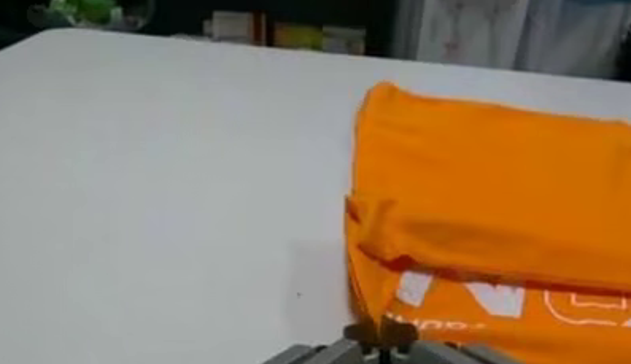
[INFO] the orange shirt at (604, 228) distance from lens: 12in
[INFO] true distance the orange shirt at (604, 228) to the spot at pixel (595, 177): 3in
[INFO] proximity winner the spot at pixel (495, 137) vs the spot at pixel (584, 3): The spot at pixel (495, 137)
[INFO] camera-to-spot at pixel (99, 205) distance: 12in
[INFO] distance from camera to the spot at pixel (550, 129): 17in
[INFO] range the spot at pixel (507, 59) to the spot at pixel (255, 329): 60in
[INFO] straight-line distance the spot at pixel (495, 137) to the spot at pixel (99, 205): 12in
